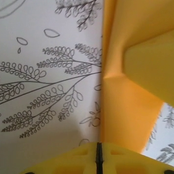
[request] Given the gripper's current pointing direction, how far ahead of the fingertips is the paper located at 128,110? I need it in m. A rough figure will do. Return JSON.
[reply] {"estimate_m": 0.02}
[request] Say whether the arm needs to shift left or right to align with the paper located at 128,110. Return JSON.
[reply] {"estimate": "right"}
